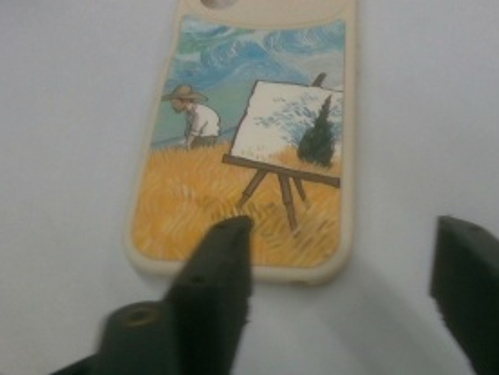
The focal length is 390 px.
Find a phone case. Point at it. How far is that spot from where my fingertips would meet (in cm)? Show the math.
Where the fingertips would meet: at (337, 240), depth: about 11.2 cm
Phone case: at (250, 145), depth: about 14.8 cm
Forward = object depth - fingertip depth = 14.8 - 11.2 = 3.6 cm
Right of the fingertips: about -3.0 cm
Down from the fingertips: about -3.3 cm
Total distance = sqrt(forward^2 + right^2 + down^2) = sqrt(3.6^2 + (-3.0)^2 + (-3.3)^2) = 5.7 cm
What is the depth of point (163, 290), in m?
0.142
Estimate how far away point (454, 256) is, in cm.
8.8
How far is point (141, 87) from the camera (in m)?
0.176
